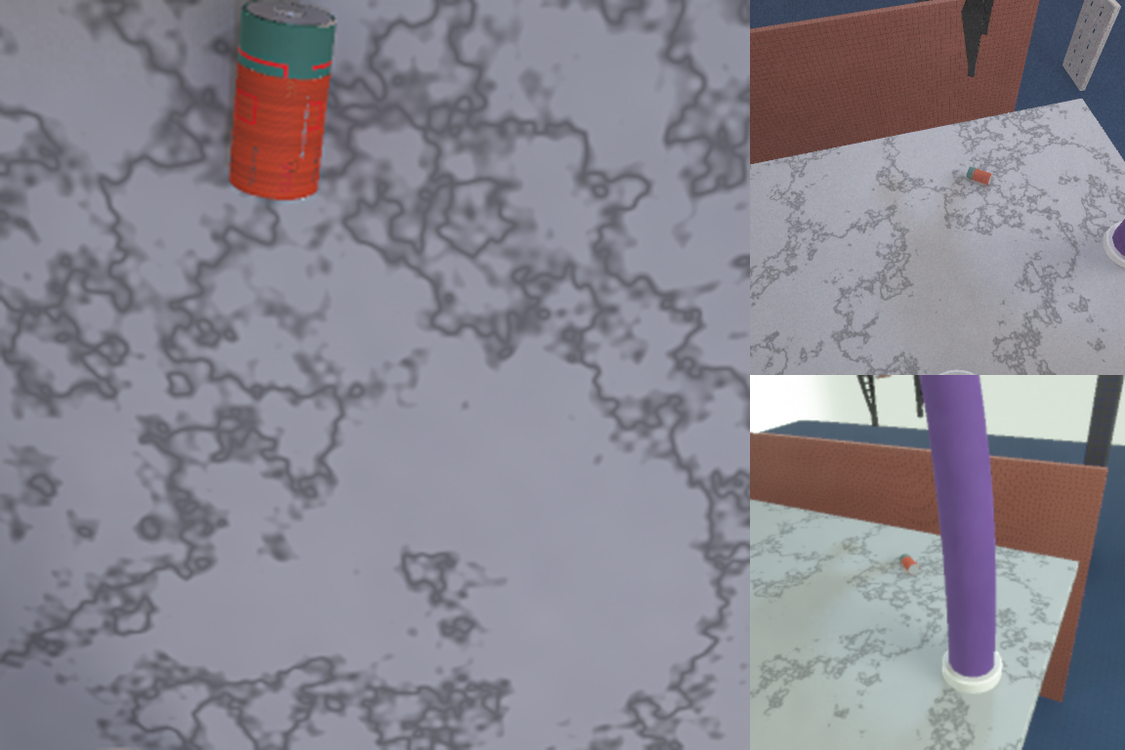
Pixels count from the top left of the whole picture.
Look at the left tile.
Q: I'd like to know the distance between the battery @ (280, 100) and the spot at (18, 46). (Unit: mm) Number only.
A: 82
Q: Quick one: depth of the battery @ (280, 100) (mm)? Number only.
A: 353
Q: Along the viewing direction, how far away is the spot at (118, 267) (mm)? Number only.
A: 407
